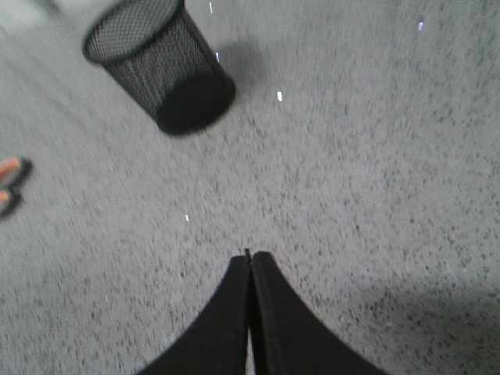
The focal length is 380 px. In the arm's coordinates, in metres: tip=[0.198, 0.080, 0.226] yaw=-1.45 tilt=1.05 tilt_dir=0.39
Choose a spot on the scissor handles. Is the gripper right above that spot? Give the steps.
Scissor handles: pixel (8, 166)
Spot straight below the gripper: (347, 353)
Offset right in the picture ≈ -0.325 m
Offset up in the picture ≈ 0.219 m
Picture right, in the arm's axes = (cos(yaw), sin(yaw)) = (cos(-1.45), sin(-1.45)) = (0.121, -0.993)
Picture up, in the arm's axes = (-sin(yaw), cos(yaw)) = (0.993, 0.121)
Move = offset right * picture right + offset up * picture up = -0.325 * (0.121, -0.993) + 0.219 * (0.993, 0.121) = (0.178, 0.349) m
Goal = tip + move = (0.198, 0.080) + (0.178, 0.349) = (0.376, 0.429) m
Length of the move = sqrt(0.178^2 + 0.349^2) = 0.392 m
Lined up (within 0.02 m)? 0.392 >= 0.02, so no
